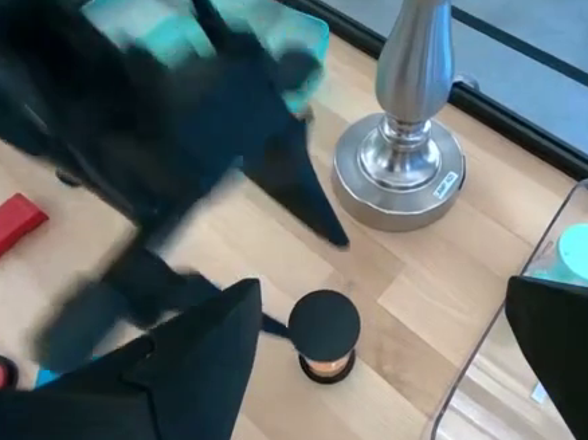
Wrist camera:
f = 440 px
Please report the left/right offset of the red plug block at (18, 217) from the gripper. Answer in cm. Left: 32.0 centimetres.
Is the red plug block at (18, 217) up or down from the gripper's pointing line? Down.
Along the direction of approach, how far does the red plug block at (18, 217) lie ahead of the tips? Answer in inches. 11.2 inches.
